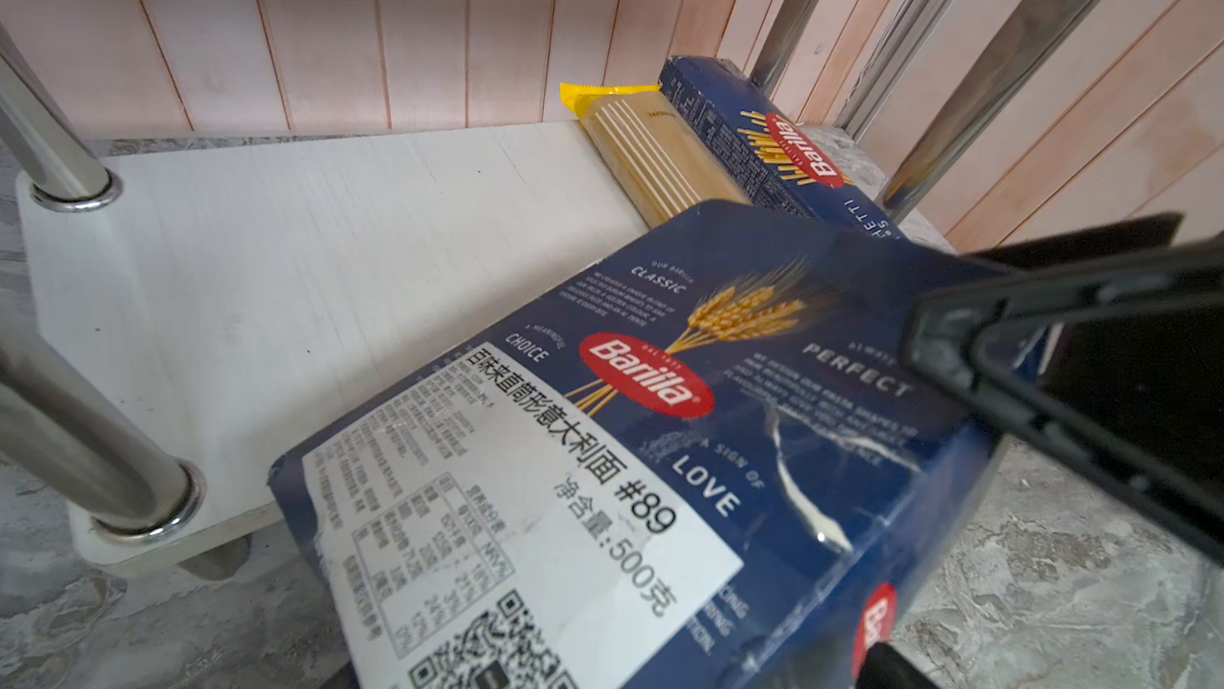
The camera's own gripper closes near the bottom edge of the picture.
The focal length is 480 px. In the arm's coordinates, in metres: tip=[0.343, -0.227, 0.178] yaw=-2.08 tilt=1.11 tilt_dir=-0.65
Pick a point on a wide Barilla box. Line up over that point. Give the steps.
Wide Barilla box: pixel (633, 515)
Going straight down, the gripper lands at: (618, 678)
Error right in the picture ≈ 0.000 m
Error up in the picture ≈ 0.026 m
Picture right, in the arm's axes = (cos(yaw), sin(yaw)) = (cos(-2.08), sin(-2.08)) = (-0.487, -0.873)
Picture up, in the arm's axes = (-sin(yaw), cos(yaw)) = (0.873, -0.487)
Move = error right × picture right + error up × picture up = 0.000 × (-0.487, -0.873) + 0.026 × (0.873, -0.487) = (0.023, -0.013) m
Target = tip + move = (0.343, -0.227) + (0.023, -0.013) = (0.366, -0.240) m
Length of the move = √(0.023² + (-0.013)²) = 0.026 m
Already lined up (within 0.02 m)? 0.026 ≥ 0.02, so no
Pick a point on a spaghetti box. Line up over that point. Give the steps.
Spaghetti box: pixel (786, 175)
Going straight down, the gripper lands at: (618, 678)
Error right in the picture ≈ 0.144 m
Error up in the picture ≈ 0.316 m
Picture right, in the arm's axes = (cos(yaw), sin(yaw)) = (cos(-2.08), sin(-2.08)) = (-0.487, -0.873)
Picture up, in the arm's axes = (-sin(yaw), cos(yaw)) = (0.873, -0.487)
Move = error right × picture right + error up × picture up = 0.144 × (-0.487, -0.873) + 0.316 × (0.873, -0.487) = (0.206, -0.280) m
Target = tip + move = (0.343, -0.227) + (0.206, -0.280) = (0.549, -0.507) m
Length of the move = √(0.206² + (-0.280)²) = 0.348 m
Already lined up (within 0.02 m)? 0.348 ≥ 0.02, so no
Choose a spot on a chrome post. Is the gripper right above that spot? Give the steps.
Chrome post: pixel (74, 183)
Going straight down, the gripper lands at: (618, 678)
Error right in the picture ≈ -0.228 m
Error up in the picture ≈ 0.187 m
Picture right, in the arm's axes = (cos(yaw), sin(yaw)) = (cos(-2.08), sin(-2.08)) = (-0.487, -0.873)
Picture up, in the arm's axes = (-sin(yaw), cos(yaw)) = (0.873, -0.487)
Move = error right × picture right + error up × picture up = -0.228 × (-0.487, -0.873) + 0.187 × (0.873, -0.487) = (0.274, 0.108) m
Target = tip + move = (0.343, -0.227) + (0.274, 0.108) = (0.617, -0.119) m
Length of the move = √(0.274² + 0.108²) = 0.295 m
Lined up (within 0.02 m)? 0.295 ≥ 0.02, so no
